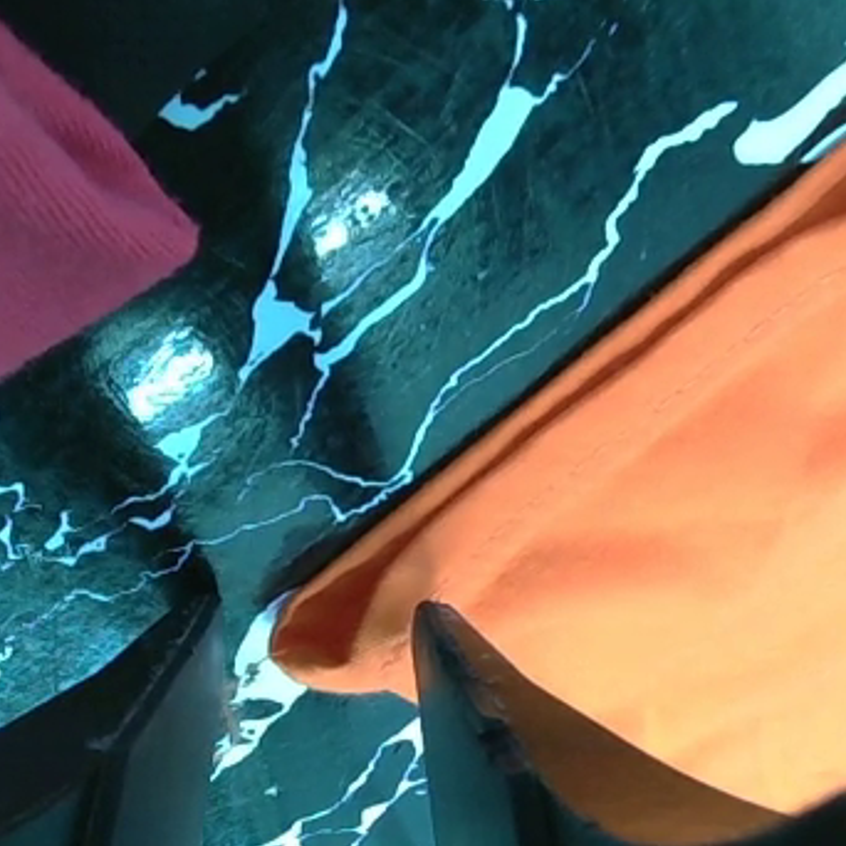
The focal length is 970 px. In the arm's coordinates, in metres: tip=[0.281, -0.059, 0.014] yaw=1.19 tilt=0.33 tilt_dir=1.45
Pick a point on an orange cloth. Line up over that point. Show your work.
Orange cloth: at (792, 533)
Going straight down, the gripper lands at: (302, 603)
Error right in the picture: about 0.091 m
Error up in the picture: about -0.008 m (as if seen from straight overhead; perspective puts the point's pixel above the landing spot)
Picture right, in the arm's axes = (cos(yaw), sin(yaw)) = (cos(1.19), sin(1.19)) = (0.372, 0.928)
Picture up, in the arm's axes = (-sin(yaw), cos(yaw)) = (-0.928, 0.372)
Move = error right * picture right + error up * picture up = 0.091 * (0.372, 0.928) + (-0.008) * (-0.928, 0.372) = (0.041, 0.081) m
New position = tip + move = (0.281, -0.059) + (0.041, 0.081) = (0.322, 0.022) m
Length of the move = sqrt(0.041^2 + 0.081^2) = 0.091 m
Lined up before moving (within 0.02 m)? 0.091 >= 0.02, so no
